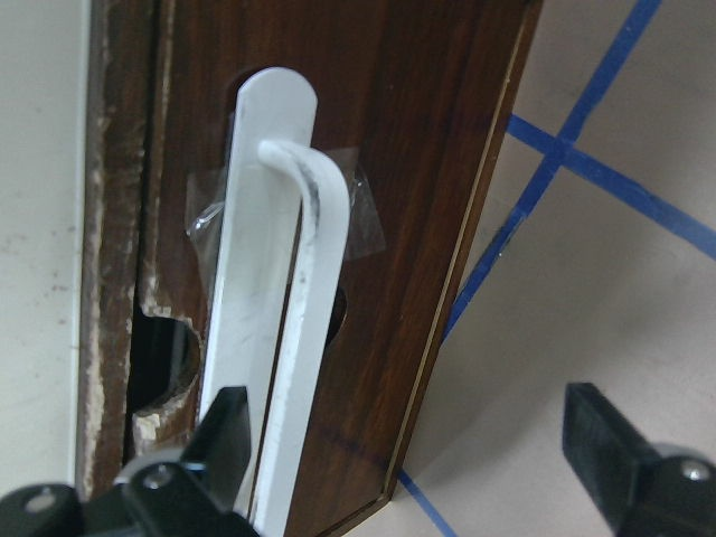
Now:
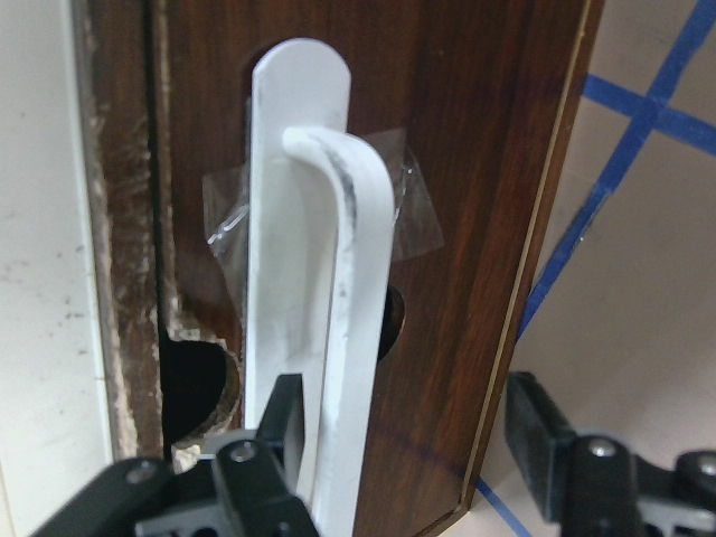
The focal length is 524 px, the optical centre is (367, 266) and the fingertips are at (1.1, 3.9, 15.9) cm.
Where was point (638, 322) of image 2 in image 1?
[542, 328]
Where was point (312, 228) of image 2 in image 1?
[276, 226]
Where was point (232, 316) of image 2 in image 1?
[200, 297]
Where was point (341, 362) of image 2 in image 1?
[296, 338]
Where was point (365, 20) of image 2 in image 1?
[331, 56]
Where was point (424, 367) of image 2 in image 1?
[360, 360]
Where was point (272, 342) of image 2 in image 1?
[232, 324]
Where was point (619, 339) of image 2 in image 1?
[527, 342]
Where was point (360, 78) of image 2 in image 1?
[324, 104]
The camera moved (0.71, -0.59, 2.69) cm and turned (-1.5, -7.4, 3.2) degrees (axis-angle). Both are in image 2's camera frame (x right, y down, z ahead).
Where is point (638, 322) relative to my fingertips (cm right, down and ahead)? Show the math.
In image 1: (542, 328)
Lens distortion: small
Without the rotation = (542, 328) rotated by (1.5, 7.4, -3.2) degrees = (624, 305)
Shift in y = 305 - 322 = -17 px
Pixels from centre = 305 - 266 = 39 px
Depth = (focal length * move down - pixels from centre * move ahead) / shift = (524 * (-0.59) - 39 * 2.69) / (-17) = (-309.16 - 104.91) / (-17) = -414.07 / (-17) = 24.4 cm
Right of the camera = (x - centre x) * depth / focal length = (638 - 367) * 24.4 / 524 = 12.6 cm
Down from the camera = (y - centre y) * depth / focal length = (322 - 266) * 24.4 / 524 = 2.6 cm
Offset = (right, down, depth) - fingertips = (12.6, 2.6, 24.4) - (1.1, 3.9, 15.9) = (11.5, -1.3, 8.5) cm
Would the fingertips close on that exact spot? no
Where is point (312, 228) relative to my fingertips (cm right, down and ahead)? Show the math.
In image 1: (276, 226)
Lens distortion: small
Without the rotation = (276, 226) rotated by (1.5, 7.4, -3.2) degrees = (342, 216)
Shift in x = 342 - 312 = 30 px
Pixels from centre = 342 - 367 = -25 px
Depth = (focal length * move right - pixels from centre * move ahead) / shift = (524 * 0.71 - (-25) * 2.69) / 30 = (372.04 - (-67.25)) / 30 = 439.29 / 30 = 14.6 cm
Right of the camera = (x - centre x) * depth / focal length = (312 - 367) * 14.6 / 524 = -1.5 cm
Down from the camera = (y - centre y) * depth / focal length = (228 - 266) * 14.6 / 524 = -1.1 cm
Offset = (right, down, depth) - fingertips = (-1.5, -1.1, 14.6) - (1.1, 3.9, 15.9) = (-2.6, -5.0, -1.3) cm
Would the fingertips close on that exact spot? no
